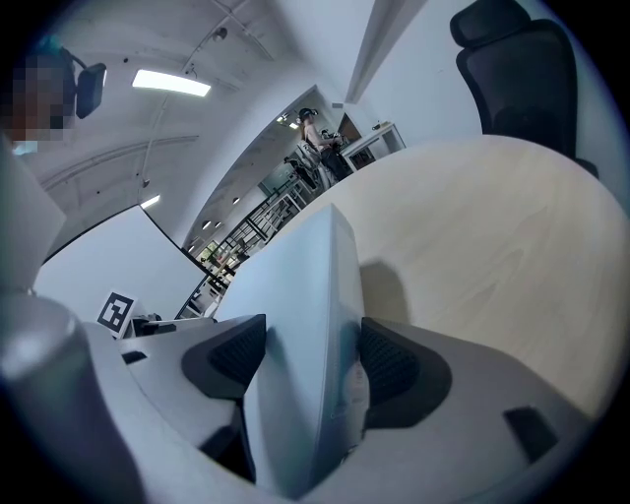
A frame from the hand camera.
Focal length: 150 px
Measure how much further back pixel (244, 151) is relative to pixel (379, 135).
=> 1345 millimetres
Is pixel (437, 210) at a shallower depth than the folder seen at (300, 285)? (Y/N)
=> N
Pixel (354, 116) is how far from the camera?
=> 2185 millimetres
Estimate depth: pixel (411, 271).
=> 163 millimetres
